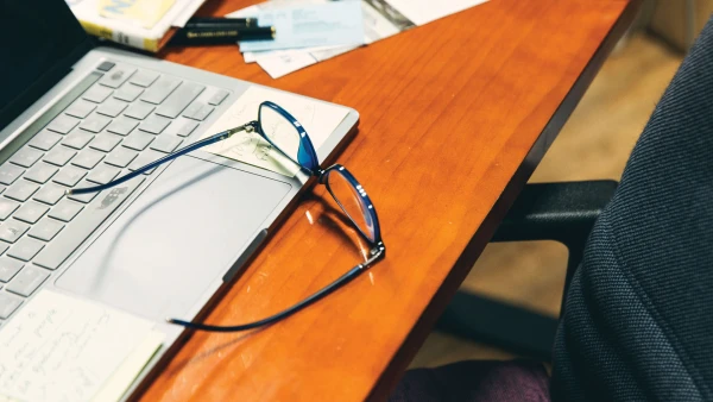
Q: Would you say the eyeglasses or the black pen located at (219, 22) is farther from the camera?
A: black pen
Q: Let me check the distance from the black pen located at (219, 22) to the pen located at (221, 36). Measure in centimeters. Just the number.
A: 1.4
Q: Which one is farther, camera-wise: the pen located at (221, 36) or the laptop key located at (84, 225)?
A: pen
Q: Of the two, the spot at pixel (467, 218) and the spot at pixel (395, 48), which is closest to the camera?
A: spot at pixel (467, 218)
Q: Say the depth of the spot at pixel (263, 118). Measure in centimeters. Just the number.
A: 79.2
